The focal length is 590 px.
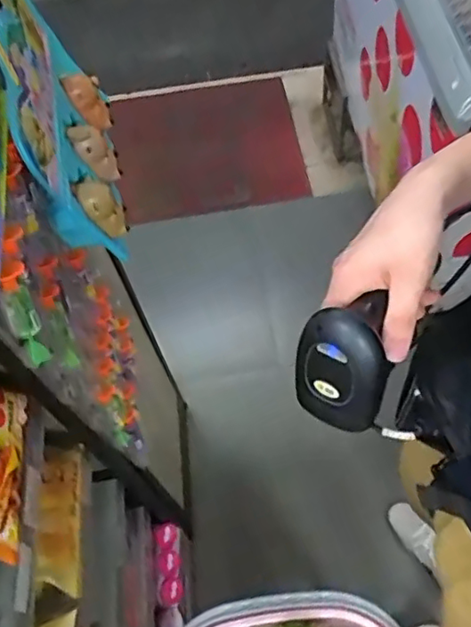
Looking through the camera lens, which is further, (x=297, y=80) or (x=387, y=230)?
(x=297, y=80)

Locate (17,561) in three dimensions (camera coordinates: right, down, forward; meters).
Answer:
(-0.198, 0.226, 0.556)

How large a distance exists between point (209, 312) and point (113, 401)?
1156 millimetres

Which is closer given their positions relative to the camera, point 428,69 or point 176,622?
point 176,622

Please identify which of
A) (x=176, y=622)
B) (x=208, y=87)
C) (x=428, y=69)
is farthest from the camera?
(x=208, y=87)

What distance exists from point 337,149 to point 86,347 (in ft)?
5.977

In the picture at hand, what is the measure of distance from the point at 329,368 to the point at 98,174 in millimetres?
387

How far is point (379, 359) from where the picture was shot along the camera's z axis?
0.416 meters

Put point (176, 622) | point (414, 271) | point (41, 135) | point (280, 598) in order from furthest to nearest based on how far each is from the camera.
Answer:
point (176, 622), point (280, 598), point (41, 135), point (414, 271)

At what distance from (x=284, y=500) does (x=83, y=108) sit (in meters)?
1.414

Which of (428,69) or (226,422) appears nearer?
(428,69)

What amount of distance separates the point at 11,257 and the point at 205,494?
4.457ft

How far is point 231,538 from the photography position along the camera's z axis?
5.681 feet

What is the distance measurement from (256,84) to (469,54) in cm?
161.6

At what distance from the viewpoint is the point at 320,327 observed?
16.54 inches

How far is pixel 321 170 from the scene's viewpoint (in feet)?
7.311

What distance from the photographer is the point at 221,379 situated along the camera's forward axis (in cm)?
168.9

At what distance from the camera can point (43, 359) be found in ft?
1.705

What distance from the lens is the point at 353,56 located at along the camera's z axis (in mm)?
1896

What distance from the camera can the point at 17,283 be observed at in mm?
474

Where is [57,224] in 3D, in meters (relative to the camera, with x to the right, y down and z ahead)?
(-0.187, -0.095, 0.623)

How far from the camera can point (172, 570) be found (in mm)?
1132

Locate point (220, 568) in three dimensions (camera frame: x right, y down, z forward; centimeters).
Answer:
(-4.1, 72.1, 170.0)
